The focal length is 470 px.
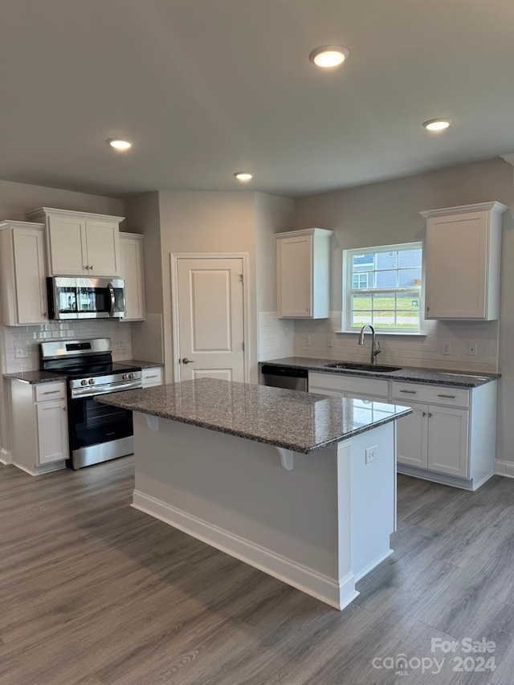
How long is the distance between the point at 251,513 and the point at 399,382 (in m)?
1.94

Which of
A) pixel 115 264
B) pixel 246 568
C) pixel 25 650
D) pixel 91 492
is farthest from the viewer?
pixel 115 264

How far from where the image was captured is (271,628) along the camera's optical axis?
2242mm

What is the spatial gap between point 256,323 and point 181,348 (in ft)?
2.84

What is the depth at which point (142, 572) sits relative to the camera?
274 cm

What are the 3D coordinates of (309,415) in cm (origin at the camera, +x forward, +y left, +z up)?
(262, -29, -41)

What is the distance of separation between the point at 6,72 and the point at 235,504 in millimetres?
2666

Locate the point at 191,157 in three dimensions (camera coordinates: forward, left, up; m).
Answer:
(3.85, 0.53, 1.51)

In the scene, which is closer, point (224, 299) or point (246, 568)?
point (246, 568)

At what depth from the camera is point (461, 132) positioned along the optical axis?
11.0 ft

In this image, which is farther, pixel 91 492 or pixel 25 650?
pixel 91 492

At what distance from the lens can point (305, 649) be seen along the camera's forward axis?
2.10 meters

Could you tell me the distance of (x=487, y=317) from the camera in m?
3.91

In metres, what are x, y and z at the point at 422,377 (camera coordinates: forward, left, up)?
(3.98, -1.39, -0.29)

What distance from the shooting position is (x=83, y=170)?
164 inches

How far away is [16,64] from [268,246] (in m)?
3.22

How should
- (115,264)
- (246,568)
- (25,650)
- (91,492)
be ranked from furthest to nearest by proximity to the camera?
1. (115,264)
2. (91,492)
3. (246,568)
4. (25,650)

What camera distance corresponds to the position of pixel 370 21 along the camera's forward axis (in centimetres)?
202

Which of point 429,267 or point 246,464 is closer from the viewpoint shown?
point 246,464

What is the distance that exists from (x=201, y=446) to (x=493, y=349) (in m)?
2.70

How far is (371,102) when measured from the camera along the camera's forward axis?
9.31 ft

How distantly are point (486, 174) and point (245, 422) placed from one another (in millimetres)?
3184

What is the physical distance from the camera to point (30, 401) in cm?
421
